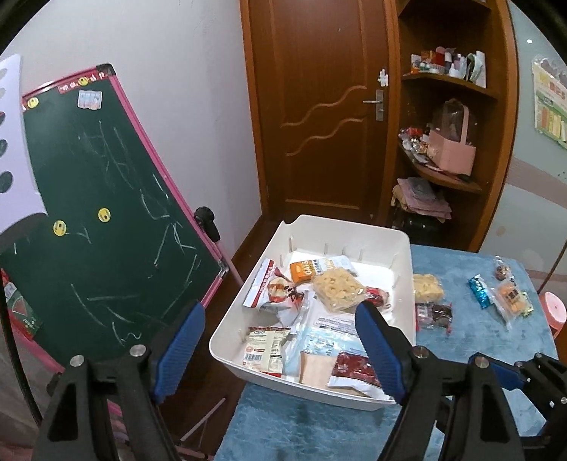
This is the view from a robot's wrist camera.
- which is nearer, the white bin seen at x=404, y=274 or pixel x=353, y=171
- the white bin seen at x=404, y=274
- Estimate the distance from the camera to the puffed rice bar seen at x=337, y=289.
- about 36.6 centimeters
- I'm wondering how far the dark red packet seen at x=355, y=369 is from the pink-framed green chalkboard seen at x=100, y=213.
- about 50.9 centimeters
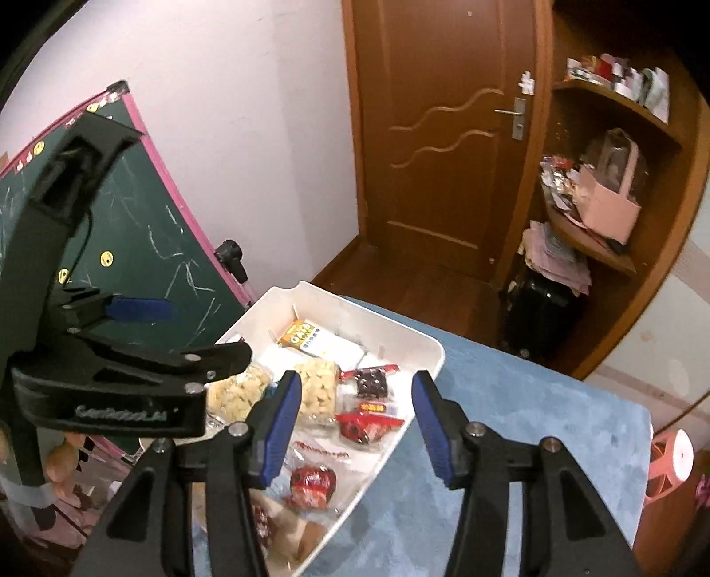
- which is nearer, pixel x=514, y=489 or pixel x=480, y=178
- pixel x=514, y=489
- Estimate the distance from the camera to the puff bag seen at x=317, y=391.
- about 31.8 centimeters
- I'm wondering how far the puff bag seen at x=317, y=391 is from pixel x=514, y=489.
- about 28.6 centimeters
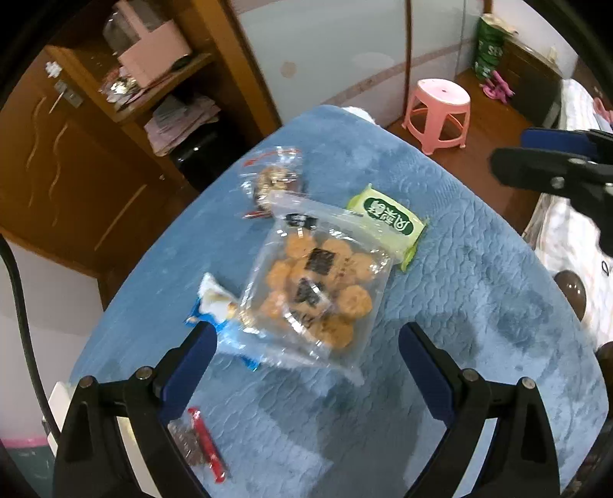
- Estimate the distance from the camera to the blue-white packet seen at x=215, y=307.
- about 18.0 centimeters
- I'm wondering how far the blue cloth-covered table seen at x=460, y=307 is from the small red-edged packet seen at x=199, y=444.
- about 26.5 centimeters
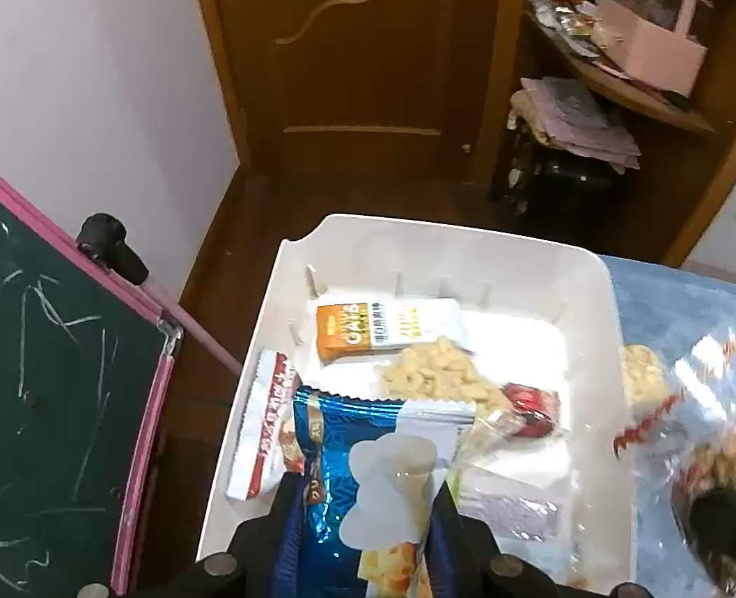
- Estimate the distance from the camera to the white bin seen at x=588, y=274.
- about 31.1 centimeters
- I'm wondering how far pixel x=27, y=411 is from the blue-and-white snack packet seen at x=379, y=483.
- about 39.4 centimeters
